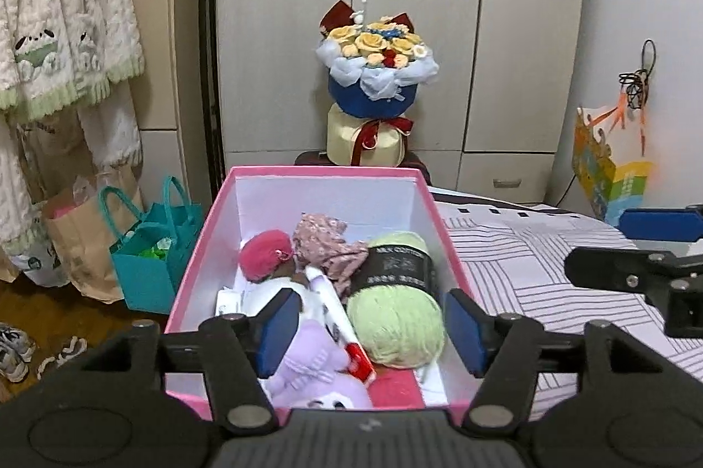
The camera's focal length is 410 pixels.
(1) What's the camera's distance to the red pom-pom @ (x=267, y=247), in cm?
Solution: 42.6 cm
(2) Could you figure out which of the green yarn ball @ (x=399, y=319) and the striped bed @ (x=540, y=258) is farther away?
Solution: the striped bed
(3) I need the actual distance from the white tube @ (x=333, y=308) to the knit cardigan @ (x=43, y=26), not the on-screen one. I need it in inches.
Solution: 35.1 in
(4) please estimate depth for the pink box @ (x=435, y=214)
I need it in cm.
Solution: 38.3 cm
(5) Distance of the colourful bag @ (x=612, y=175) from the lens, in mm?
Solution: 816 mm
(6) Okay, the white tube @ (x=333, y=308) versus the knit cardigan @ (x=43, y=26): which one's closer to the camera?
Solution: the white tube
